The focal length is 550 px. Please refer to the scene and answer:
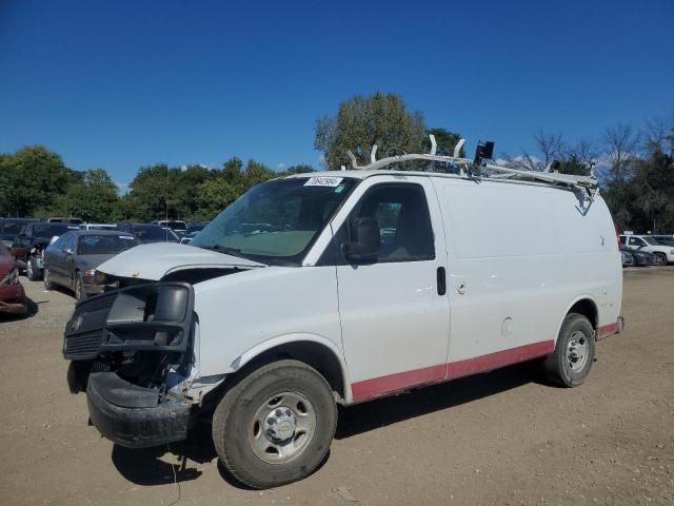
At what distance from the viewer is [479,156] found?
17.1ft

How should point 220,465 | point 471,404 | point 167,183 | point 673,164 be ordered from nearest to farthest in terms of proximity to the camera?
point 220,465, point 471,404, point 673,164, point 167,183

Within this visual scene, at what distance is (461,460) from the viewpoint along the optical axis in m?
4.20

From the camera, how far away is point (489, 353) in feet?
16.3

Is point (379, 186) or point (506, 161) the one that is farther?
point (506, 161)

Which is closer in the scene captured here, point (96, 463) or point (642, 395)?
point (96, 463)

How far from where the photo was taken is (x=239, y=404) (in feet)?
11.4

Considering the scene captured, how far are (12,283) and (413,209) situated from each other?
7500 millimetres

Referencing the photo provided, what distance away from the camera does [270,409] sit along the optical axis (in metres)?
3.64

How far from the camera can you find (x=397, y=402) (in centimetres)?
554

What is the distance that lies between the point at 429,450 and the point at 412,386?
521mm

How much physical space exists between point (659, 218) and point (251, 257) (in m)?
57.7

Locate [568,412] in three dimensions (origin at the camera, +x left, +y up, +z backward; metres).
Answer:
(-2.22, -1.53, -5.30)

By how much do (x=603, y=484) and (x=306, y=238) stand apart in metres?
2.70

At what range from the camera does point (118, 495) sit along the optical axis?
3.59 metres

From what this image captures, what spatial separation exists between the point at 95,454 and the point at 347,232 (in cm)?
254

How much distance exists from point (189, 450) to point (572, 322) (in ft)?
13.5

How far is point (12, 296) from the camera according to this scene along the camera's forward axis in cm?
895

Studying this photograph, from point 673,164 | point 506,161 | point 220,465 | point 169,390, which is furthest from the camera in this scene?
point 673,164

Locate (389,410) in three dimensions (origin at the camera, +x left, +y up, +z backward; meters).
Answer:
(-0.50, -1.50, -5.28)

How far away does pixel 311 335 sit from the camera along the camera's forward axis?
3.73 metres

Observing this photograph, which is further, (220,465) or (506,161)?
(506,161)

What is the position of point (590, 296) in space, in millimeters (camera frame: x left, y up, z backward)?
(-2793, -482, -6094)
